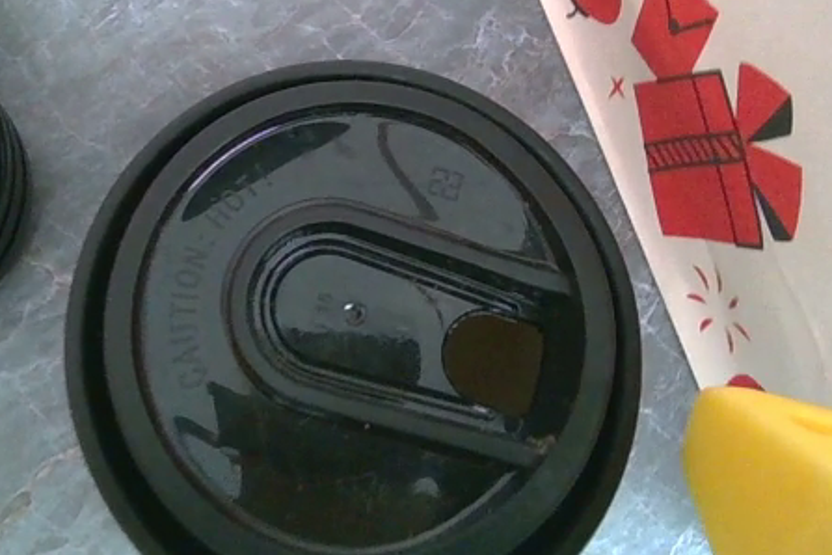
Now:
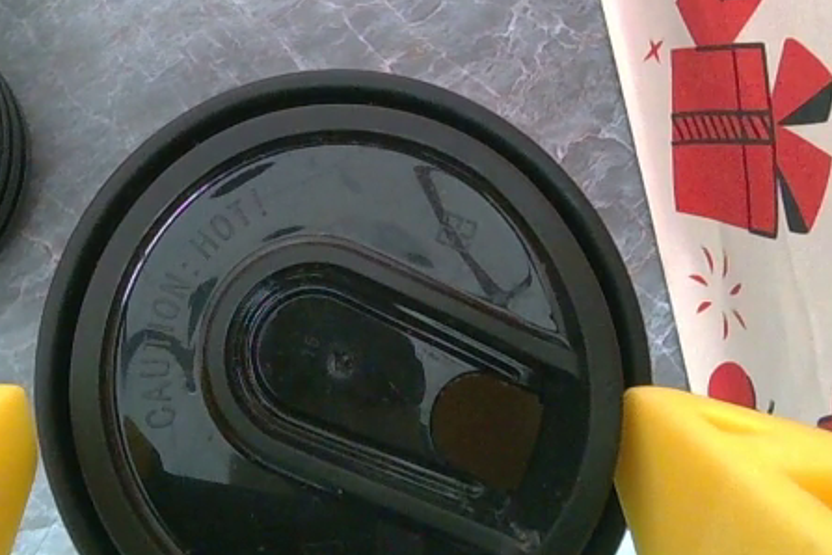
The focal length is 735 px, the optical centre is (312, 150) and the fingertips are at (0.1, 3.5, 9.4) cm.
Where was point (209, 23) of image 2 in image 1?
[195, 51]
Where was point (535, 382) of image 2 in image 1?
[532, 313]
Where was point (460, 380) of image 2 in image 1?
[465, 319]
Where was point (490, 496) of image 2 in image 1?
[505, 420]
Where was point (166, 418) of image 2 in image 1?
[197, 378]
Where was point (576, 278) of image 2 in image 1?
[557, 210]
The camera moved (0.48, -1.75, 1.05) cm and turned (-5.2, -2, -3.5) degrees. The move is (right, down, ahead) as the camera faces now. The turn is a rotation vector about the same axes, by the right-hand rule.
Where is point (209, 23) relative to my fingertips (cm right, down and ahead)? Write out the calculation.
Same point in image 1: (195, 51)
Lens distortion: small
Corrected for the turn = (195, 51) rotated by (5.2, 2, 3.5) degrees = (228, -24)
Disparity in y = -24 - 23 = -47 px
Pixels from centre = -24 - 150 = -174 px
Depth = (focal length * move down - pixels from centre * move ahead) / disparity = (735 * (-1.75) - (-174) * 1.05) / (-47) = (-1286.25 - (-182.7)) / (-47) = -1103.55 / (-47) = 23.5 cm
Right of the camera = (x - centre x) * depth / focal length = (209 - 312) * 23.5 / 735 = -3.3 cm
Down from the camera = (y - centre y) * depth / focal length = (23 - 150) * 23.5 / 735 = -4.1 cm
From the fingertips = (right, down, depth) - fingertips = (-3.3, -4.1, 23.5) - (0.1, 3.5, 9.4) = (-3.4, -7.6, 14.1) cm
Between the fingers? no
